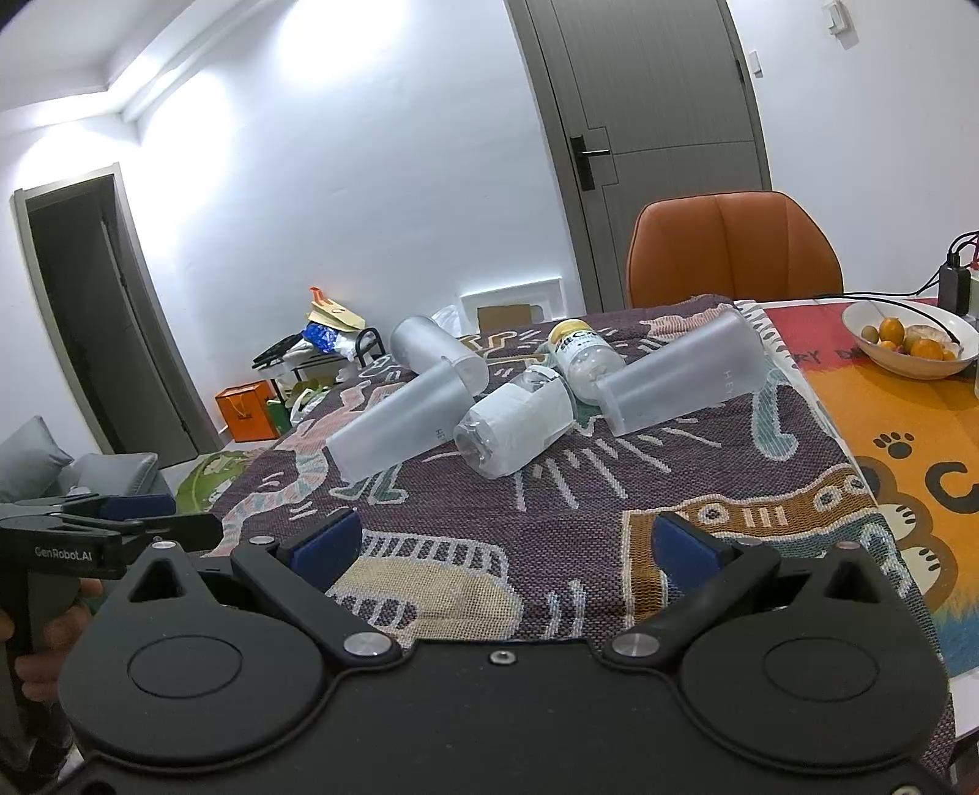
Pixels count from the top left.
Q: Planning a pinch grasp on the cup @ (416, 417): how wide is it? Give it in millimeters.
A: 67
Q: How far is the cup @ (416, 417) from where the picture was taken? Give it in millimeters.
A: 460
